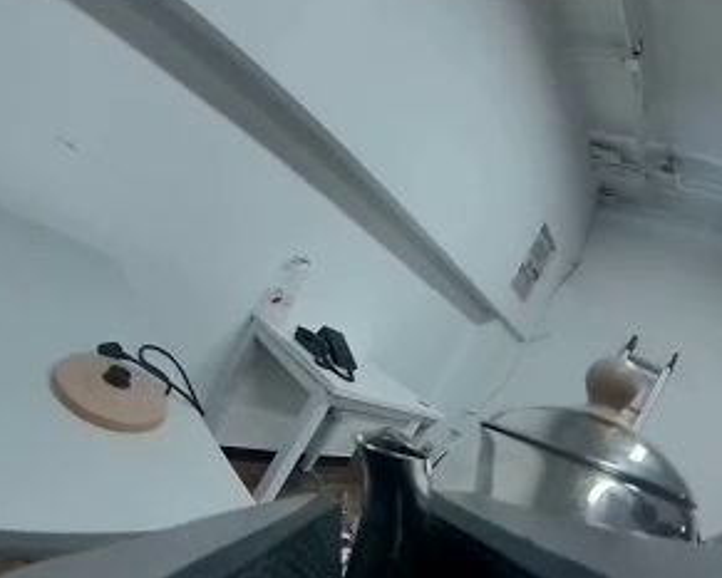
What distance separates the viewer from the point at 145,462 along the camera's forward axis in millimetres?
354

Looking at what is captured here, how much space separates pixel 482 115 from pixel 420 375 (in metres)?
1.633

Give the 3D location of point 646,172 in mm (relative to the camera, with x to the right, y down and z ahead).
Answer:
(2124, -923, 2340)

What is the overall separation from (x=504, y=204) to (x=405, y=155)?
0.891m

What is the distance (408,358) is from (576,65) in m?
2.203

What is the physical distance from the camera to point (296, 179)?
1396 mm

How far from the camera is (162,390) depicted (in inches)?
19.78

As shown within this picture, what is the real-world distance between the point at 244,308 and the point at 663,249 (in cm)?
328.2

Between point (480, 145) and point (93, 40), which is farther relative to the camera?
point (480, 145)

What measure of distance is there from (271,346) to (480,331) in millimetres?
1808

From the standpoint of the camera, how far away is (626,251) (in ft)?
9.293

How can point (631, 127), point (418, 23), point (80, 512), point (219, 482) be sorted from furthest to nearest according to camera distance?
point (631, 127) > point (418, 23) > point (219, 482) > point (80, 512)

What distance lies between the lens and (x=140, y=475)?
332 mm

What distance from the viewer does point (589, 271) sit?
2.972m

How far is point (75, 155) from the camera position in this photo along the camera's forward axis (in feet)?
2.993

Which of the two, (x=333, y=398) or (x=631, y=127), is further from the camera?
(x=631, y=127)

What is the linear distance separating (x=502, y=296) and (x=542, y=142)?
3.417 ft

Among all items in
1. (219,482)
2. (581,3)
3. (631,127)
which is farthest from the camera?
(631,127)

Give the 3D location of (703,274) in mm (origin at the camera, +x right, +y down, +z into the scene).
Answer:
(2758, -175, 2361)

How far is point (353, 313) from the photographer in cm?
184.6

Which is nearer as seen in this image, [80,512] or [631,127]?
[80,512]

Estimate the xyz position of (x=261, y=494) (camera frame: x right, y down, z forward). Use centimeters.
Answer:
(-33.5, 67.3, 111.1)

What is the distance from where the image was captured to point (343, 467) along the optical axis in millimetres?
2226
